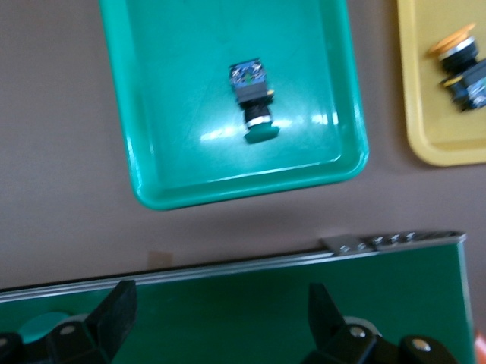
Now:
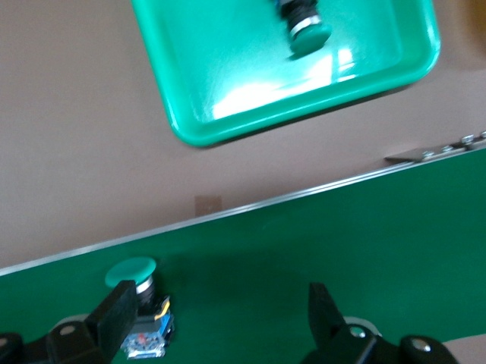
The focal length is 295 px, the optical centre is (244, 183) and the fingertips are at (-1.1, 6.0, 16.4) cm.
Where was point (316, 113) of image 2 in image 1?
[263, 194]
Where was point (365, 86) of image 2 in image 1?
[306, 178]
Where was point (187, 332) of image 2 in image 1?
out of view
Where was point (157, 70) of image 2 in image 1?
[127, 137]
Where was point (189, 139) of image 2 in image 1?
[148, 203]
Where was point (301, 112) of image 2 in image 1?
[251, 192]
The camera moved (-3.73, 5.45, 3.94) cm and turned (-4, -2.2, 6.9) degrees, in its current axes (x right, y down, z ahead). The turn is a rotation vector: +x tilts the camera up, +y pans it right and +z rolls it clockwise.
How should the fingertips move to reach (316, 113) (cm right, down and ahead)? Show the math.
Same point in image 1: (263, 194)
Lens distortion: small
With the camera's turn undone = (263, 194) rotated by (4, 2.2, -6.9) degrees = (274, 170)
Shift in y = 170 - 113 = 57 px
Pixels from centre = 170 - 183 = -13 px
Depth = (focal length × move down - pixels from centre × move ahead) / shift = (295 × 5.45 - (-13) × 3.94) / 57 = (1607.75 - (-51.22)) / 57 = 1658.97 / 57 = 29.1 cm
Right of the camera = (x - centre x) × depth / focal length = (316 - 244) × 29.1 / 295 = 7.1 cm
Down from the camera = (y - centre y) × depth / focal length = (113 - 183) × 29.1 / 295 = -6.9 cm
Offset = (right, down, depth) - fingertips = (7.1, -6.9, 29.1) - (-1.1, 6.0, 16.4) = (8.2, -12.9, 12.7) cm
Between the fingers? no
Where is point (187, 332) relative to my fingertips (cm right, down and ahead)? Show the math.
Same point in image 1: out of view, so can't triangulate
Depth by eye ≈ 25.8 cm
Right of the camera ≈ -5.0 cm
Down from the camera ≈ 13.2 cm
Offset = (right, down, depth) - fingertips = (-5.0, 13.2, 25.8) - (-1.1, 6.0, 16.4) = (-3.9, 7.2, 9.4) cm
Between the fingers? no
